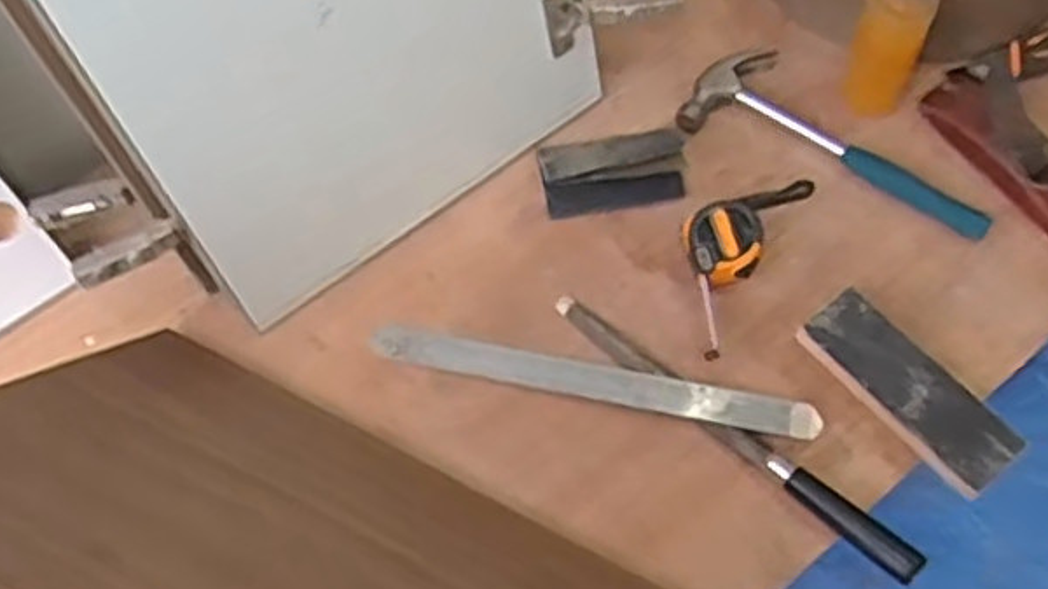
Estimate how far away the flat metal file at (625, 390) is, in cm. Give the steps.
Opposite edges: (372, 339), (823, 427)
Actual size ≈ 34.4 cm
Size in the image = √((823 − 372)² + (427 − 339)²) = 460 px
Focal length ≈ 1080 px
Depth = focal length × actual size ÷ size in the image = 1080 × 34.4 ÷ 460 = 80.8 cm
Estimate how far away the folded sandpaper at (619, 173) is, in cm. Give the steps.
Opposite edges: (542, 185), (684, 162)
Actual size ≈ 11.6 cm
Size in the image = √((684 − 542)² + (185 − 162)²) = 144 px
Depth = focal length × actual size ÷ size in the image = 1080 × 11.6 ÷ 144 = 87.0 cm
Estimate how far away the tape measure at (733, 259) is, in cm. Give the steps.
Opposite edges: (807, 179), (704, 358)
Actual size ≈ 16.2 cm
Size in the image = √((807 − 704)² + (358 − 179)²) = 207 px
Depth = focal length × actual size ÷ size in the image = 1080 × 16.2 ÷ 207 = 84.5 cm
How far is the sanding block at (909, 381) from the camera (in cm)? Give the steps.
Opposite edges: (821, 309), (999, 474)
Actual size ≈ 18.1 cm
Size in the image = √((999 − 821)² + (474 − 309)²) = 243 px
Depth = focal length × actual size ÷ size in the image = 1080 × 18.1 ÷ 243 = 80.4 cm
